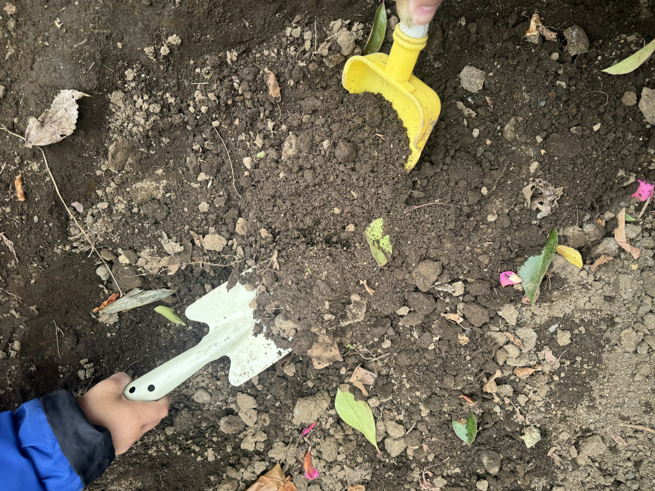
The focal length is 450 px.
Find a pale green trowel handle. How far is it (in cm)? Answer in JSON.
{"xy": [172, 373], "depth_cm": 45.2}
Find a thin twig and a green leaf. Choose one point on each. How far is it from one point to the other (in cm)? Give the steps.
Thin twig: at (76, 221), depth ≈ 46.9 cm
Green leaf: at (538, 267), depth ≈ 43.5 cm
Gap in the image plane ≈ 47.0 cm
Depth gap = 46.9 - 43.5 = 3.4 cm
Total distance = sqrt(gap in the image plane^2 + depth gap^2) = sqrt(47.0^2 + 3.4^2) = 47.1 cm
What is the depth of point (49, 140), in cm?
44.1
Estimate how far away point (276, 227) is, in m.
0.468
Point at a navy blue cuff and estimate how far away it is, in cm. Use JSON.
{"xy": [78, 436], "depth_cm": 40.7}
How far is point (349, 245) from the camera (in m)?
0.453
